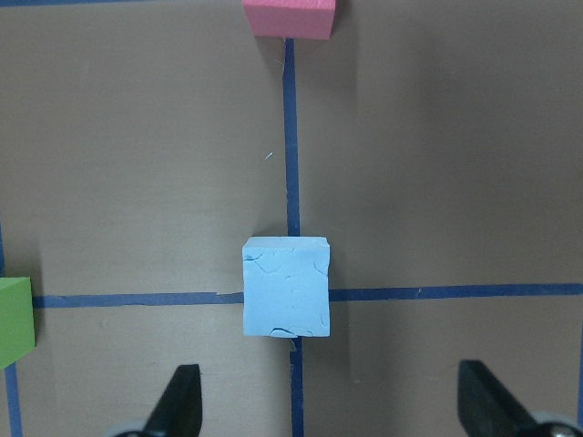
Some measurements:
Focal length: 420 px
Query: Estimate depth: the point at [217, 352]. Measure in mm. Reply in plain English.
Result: Estimated at 351 millimetres.
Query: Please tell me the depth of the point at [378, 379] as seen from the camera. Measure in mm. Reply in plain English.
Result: Roughly 352 millimetres.
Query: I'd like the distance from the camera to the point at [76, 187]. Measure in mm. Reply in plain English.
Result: 338 millimetres or so.
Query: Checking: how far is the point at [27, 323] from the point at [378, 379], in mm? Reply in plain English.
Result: I'd say 290 millimetres.
